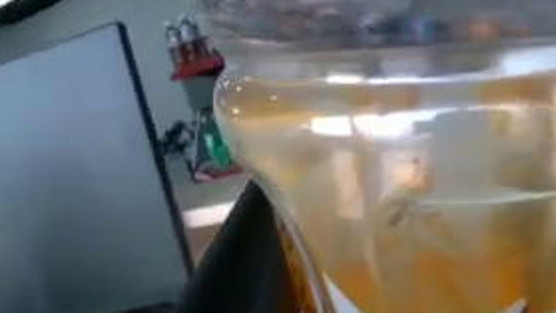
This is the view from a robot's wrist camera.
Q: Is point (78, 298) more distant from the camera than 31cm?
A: yep
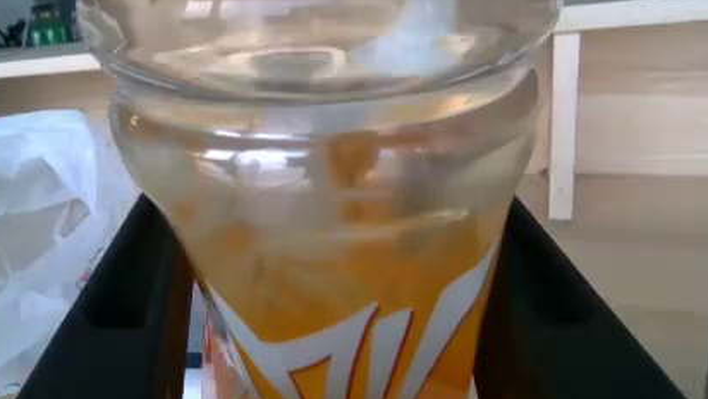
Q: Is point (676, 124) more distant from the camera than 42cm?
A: yep
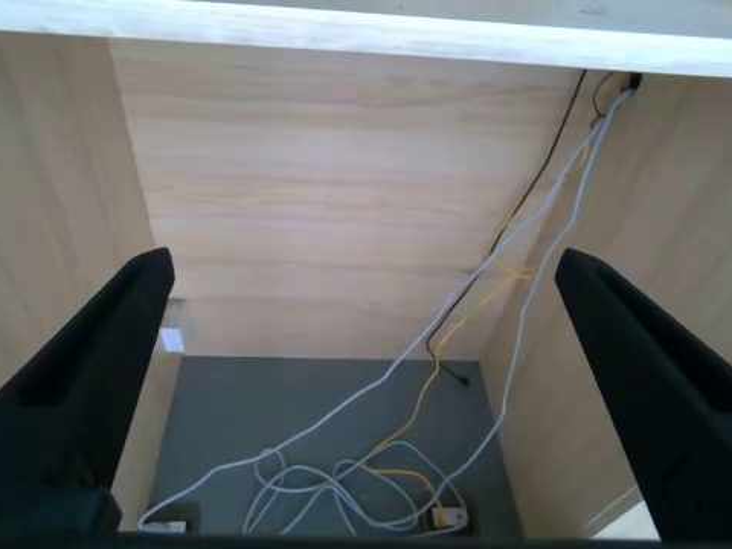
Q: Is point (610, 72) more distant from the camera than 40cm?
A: yep
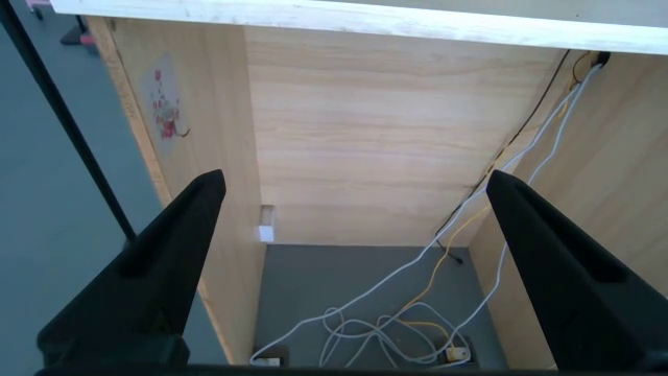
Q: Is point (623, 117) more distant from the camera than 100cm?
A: nope
